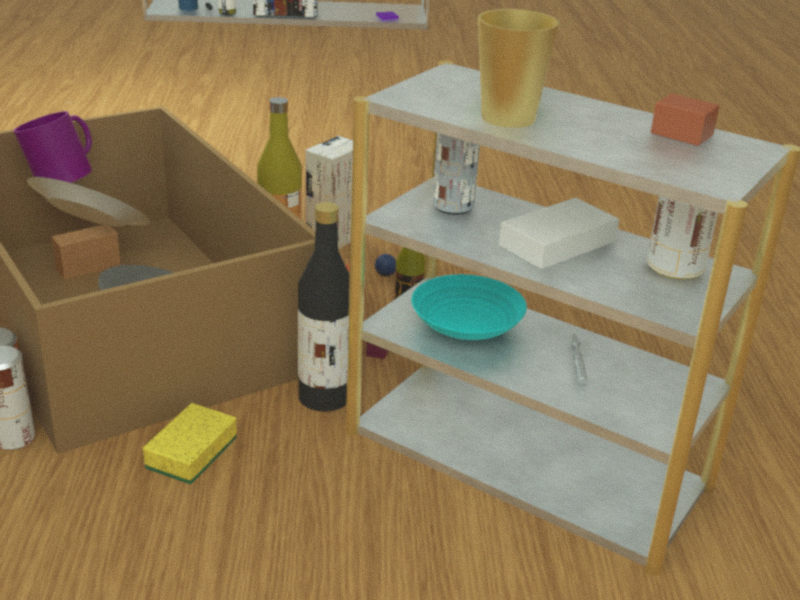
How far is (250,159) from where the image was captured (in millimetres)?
2239

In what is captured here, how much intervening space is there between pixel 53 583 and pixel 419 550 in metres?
0.419

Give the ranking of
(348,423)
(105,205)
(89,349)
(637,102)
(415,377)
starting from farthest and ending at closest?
(637,102) > (105,205) > (415,377) > (348,423) > (89,349)

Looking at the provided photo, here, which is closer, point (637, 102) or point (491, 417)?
point (491, 417)

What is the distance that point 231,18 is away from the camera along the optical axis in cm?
313.1

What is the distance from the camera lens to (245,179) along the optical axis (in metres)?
1.611

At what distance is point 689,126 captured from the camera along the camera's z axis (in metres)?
1.108

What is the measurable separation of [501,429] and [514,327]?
0.155 meters

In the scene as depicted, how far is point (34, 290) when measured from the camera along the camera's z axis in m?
1.716

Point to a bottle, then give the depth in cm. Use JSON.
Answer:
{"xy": [323, 319], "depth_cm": 139.1}

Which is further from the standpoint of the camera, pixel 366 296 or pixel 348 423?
pixel 366 296

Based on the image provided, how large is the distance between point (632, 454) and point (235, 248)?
72.9cm

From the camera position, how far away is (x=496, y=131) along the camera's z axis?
3.685ft

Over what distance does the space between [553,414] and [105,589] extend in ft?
1.795

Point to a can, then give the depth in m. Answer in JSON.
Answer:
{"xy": [455, 175], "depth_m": 1.265}

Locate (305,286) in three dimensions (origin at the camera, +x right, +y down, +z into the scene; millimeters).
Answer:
(-126, -18, 1383)

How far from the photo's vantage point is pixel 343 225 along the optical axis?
1883 millimetres

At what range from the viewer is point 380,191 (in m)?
2.126

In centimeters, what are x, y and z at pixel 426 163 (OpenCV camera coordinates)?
(5.8, -29.8, 226.4)
